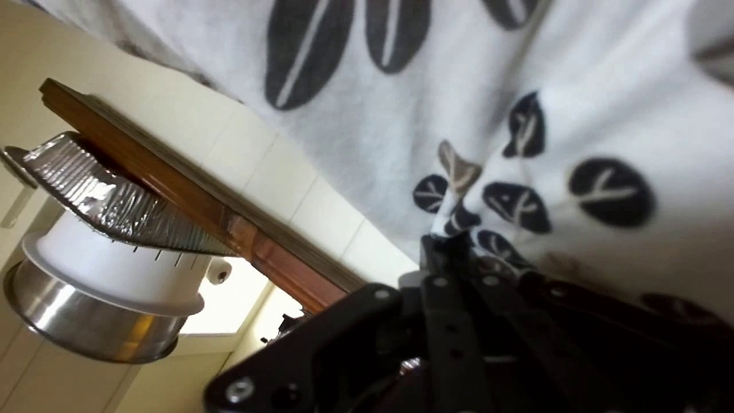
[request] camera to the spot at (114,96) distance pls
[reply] Around 644 millimetres
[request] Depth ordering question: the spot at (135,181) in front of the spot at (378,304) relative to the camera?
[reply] No
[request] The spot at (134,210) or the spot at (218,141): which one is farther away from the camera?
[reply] The spot at (218,141)
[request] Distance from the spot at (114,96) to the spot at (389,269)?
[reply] Around 511 millimetres
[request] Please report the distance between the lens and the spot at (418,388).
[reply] Around 86 millimetres
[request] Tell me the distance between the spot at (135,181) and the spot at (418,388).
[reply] Around 494 millimetres
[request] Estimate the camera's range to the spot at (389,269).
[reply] Around 452 millimetres
